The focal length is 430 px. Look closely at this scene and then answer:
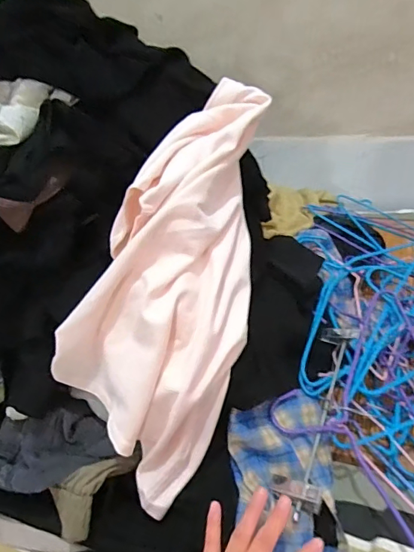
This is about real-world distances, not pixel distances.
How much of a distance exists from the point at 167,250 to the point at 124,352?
127 millimetres

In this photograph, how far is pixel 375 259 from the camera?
2.924 feet

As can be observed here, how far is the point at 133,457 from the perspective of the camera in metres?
0.549

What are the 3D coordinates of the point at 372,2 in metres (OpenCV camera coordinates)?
(0.435, -0.718, 1.136)

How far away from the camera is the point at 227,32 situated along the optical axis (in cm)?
129.3

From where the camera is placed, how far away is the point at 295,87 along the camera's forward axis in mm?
1324

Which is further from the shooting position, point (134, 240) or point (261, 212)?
point (261, 212)

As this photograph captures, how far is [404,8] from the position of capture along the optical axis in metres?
1.110

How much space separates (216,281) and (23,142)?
0.263m

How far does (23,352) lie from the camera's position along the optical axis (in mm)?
582

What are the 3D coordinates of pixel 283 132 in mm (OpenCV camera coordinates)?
(245, -461, 1391)

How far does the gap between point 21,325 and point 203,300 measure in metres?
0.262

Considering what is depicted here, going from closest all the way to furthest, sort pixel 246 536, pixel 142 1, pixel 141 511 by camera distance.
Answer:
pixel 246 536, pixel 141 511, pixel 142 1

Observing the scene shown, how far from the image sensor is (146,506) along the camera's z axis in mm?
514

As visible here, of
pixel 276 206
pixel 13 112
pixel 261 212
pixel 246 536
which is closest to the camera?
pixel 246 536

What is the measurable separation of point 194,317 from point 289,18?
3.643 ft

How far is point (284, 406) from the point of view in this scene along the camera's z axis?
1.950ft

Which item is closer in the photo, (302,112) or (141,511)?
(141,511)

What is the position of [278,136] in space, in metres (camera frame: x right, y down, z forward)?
(0.232, -0.452, 1.405)

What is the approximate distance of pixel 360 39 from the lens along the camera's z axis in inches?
46.91

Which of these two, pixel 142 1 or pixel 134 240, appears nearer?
pixel 134 240

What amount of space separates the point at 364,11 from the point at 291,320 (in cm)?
96.4

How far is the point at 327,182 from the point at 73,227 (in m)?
1.040
